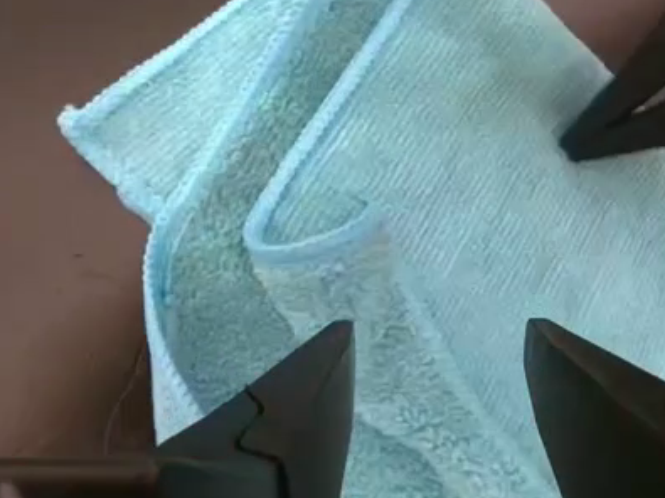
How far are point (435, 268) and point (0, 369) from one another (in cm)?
11.1

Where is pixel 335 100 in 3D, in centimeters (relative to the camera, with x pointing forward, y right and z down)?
(14.9, 0.1, -4.0)

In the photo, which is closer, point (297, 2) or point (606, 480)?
point (606, 480)

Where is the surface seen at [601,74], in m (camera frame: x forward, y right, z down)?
(0.168, 0.087, -0.057)

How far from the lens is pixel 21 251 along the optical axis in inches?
5.51

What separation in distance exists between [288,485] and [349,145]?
10.4 cm

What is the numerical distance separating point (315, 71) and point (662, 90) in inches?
3.71

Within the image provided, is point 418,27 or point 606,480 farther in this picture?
point 418,27

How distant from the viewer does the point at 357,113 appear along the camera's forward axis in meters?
0.15

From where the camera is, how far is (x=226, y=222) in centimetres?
14.4

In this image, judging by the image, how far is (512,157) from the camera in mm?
159

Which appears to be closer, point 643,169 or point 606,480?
point 606,480

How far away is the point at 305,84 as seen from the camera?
0.490 ft

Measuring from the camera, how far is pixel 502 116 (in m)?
0.16

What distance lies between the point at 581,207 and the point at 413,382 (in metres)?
0.08

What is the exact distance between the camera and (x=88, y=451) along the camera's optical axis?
0.14m

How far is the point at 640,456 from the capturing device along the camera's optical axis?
6.2 cm

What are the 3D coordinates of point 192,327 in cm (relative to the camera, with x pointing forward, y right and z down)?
(14.2, -3.5, 2.0)

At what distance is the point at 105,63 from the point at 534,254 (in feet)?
0.42

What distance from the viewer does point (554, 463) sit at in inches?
3.46
